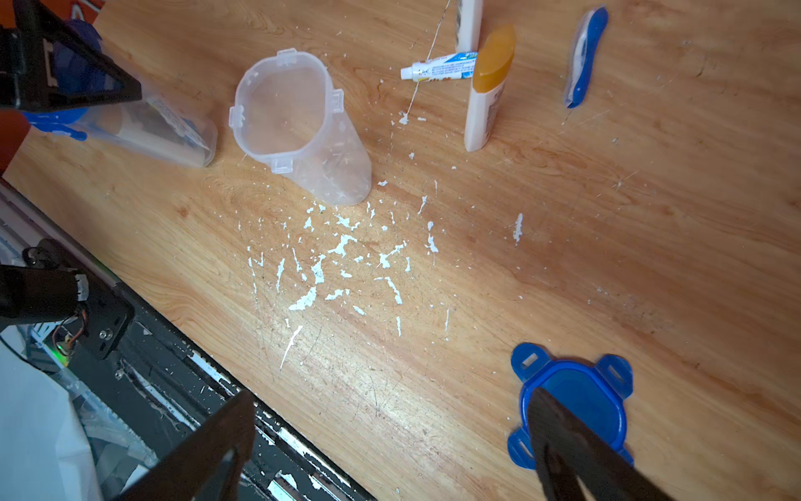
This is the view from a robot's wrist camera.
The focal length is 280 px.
[INFO] gripper centering move for the small bottle at (493, 61): 7.0cm to the right, then 10.7cm up
[INFO] left/right shift for the lid at (590, 388): 17.8cm to the right
[INFO] lateral and vertical end effector move to the toothpaste at (449, 67): 6.1cm to the right, then 11.3cm up
